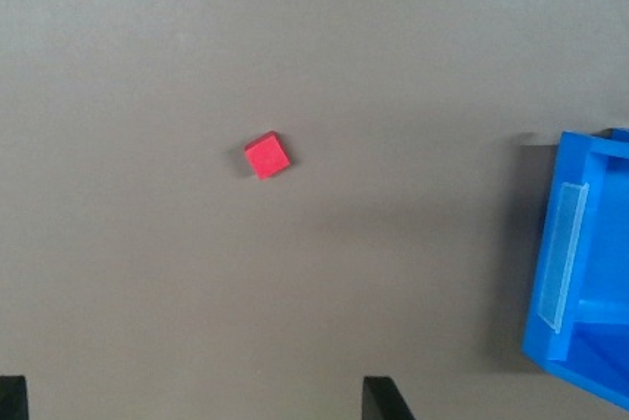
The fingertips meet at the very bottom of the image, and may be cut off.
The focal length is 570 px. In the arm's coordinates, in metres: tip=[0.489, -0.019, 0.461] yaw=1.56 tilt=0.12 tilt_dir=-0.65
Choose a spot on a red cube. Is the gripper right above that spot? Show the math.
Red cube: pixel (267, 159)
Spot straight below the gripper: (253, 179)
Gap right in the image ≈ 0.016 m
Gap up in the image ≈ 0.023 m
Image right, in the arm's axes = (cos(yaw), sin(yaw)) = (cos(1.56), sin(1.56)) = (0.011, 1.000)
Image up, in the arm's axes = (-sin(yaw), cos(yaw)) = (-1.000, 0.011)
Move = gap right * image right + gap up * image up = 0.016 * (0.011, 1.000) + 0.023 * (-1.000, 0.011) = (-0.023, 0.016) m
Target = tip + move = (0.489, -0.019) + (-0.023, 0.016) = (0.466, -0.003) m
Length of the move = sqrt((-0.023)^2 + 0.016^2) = 0.028 m
Lined up (within 0.02 m)? 0.028 >= 0.02, so no
